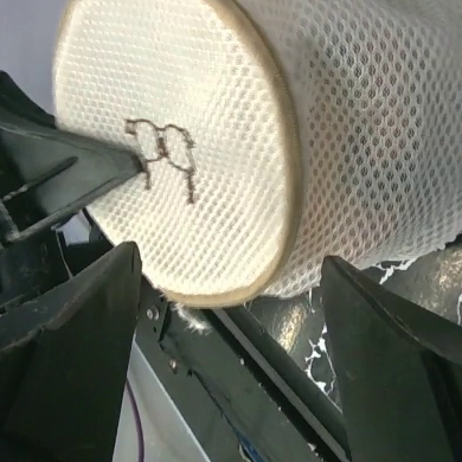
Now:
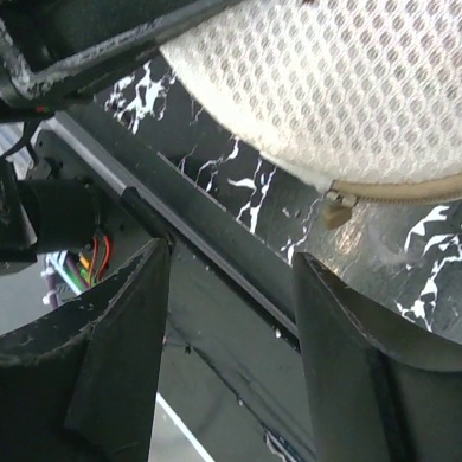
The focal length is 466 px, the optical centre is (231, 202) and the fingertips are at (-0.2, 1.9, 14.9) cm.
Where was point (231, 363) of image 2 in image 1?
[218, 386]
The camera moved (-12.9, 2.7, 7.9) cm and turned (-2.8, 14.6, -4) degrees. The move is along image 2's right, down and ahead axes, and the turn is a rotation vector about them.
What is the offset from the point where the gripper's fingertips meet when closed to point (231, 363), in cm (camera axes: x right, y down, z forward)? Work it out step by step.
In image 1: (218, 386)
Lens distortion: small
Without the rotation = (218, 386) rotated by (2.8, -14.6, 4) degrees = (84, 362)
Shift in x = 84 - 231 = -147 px
Pixels from centre = 84 - 231 = -147 px
Depth = (focal length * move right - pixels from centre * move ahead) / shift = (466 * (-12.9) - (-147) * 7.9) / (-147) = (-6011.4 - (-1161.3)) / (-147) = -4850.1 / (-147) = 33.0 cm
Right of the camera = (x - centre x) * depth / focal length = (231 - 231) * 33.0 / 466 = 0.0 cm
Down from the camera = (y - centre y) * depth / focal length = (363 - 202) * 33.0 / 466 = 11.4 cm
From the fingertips = (right, down, depth) - fingertips = (0.0, 11.4, 33.0) - (-0.2, 1.9, 14.9) = (0.2, 9.5, 18.1) cm
If I closed now, would that point be between the fingertips? no
